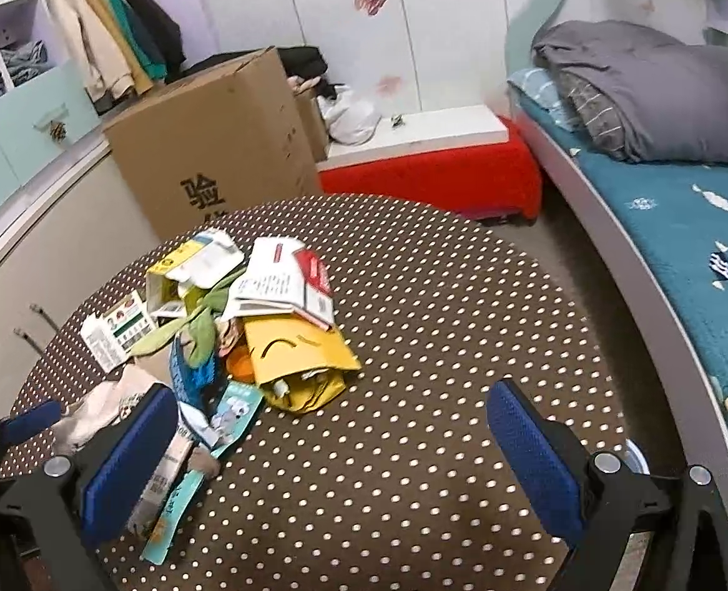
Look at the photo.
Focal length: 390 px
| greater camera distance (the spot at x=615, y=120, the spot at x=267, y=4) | the spot at x=267, y=4 |
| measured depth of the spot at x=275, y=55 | 91.9 cm |
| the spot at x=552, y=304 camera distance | 26.1 cm |
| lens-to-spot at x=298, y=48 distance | 114.8 cm |
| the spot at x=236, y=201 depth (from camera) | 94.5 cm |
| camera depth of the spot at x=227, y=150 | 83.5 cm |
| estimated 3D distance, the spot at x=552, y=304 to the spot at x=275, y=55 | 102.6 cm |
